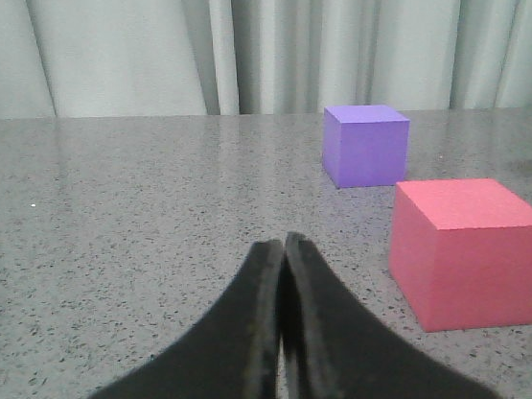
Of the statements the purple cube seen at x=364, y=136 is nearer or the pink-red cube seen at x=471, y=248 is nearer, regarding closeness to the lens, which one is an error?
[a] the purple cube is nearer
[b] the pink-red cube is nearer
[a]
Suppose the pink-red cube seen at x=471, y=248 gets carried past the purple cube seen at x=364, y=136 to its far side. Would it go left or right across the image?
[a] right
[b] left
[b]
Turning the image 90 degrees clockwise, in which half would the pink-red cube seen at x=471, y=248 land, bottom or top?
[a] top
[b] bottom
[b]
Would the purple cube seen at x=364, y=136 lead if the purple cube seen at x=364, y=136 and the pink-red cube seen at x=471, y=248 got reeled in toward the camera together?
[a] yes
[b] no
[b]
Suppose a robot drags the purple cube seen at x=364, y=136 a little to the right. Relative to the image, is that toward the centre or away from the centre?
[a] away from the centre
[b] toward the centre
[a]
